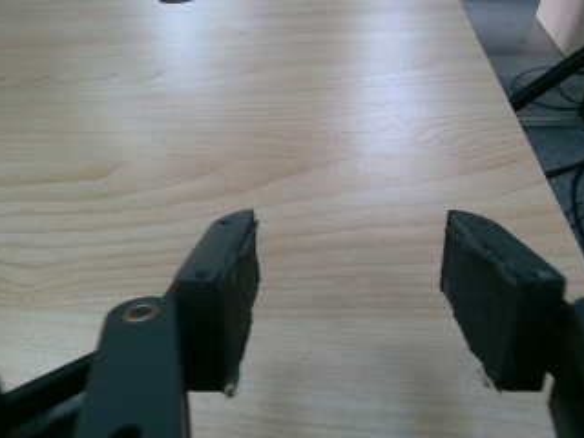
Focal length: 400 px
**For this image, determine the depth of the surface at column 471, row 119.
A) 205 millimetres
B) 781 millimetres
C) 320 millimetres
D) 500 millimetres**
A

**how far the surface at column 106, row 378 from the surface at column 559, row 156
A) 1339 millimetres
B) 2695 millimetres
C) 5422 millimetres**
A

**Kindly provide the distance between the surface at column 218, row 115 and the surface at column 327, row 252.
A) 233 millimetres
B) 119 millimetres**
B

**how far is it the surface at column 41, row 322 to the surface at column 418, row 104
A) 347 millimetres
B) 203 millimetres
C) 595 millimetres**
B

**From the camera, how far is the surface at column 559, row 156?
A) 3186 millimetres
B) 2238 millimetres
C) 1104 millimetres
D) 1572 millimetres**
C

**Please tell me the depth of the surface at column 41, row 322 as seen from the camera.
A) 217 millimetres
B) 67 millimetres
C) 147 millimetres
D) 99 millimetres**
C

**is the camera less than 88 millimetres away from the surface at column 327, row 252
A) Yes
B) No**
B

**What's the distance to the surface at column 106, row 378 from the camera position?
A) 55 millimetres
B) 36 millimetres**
A

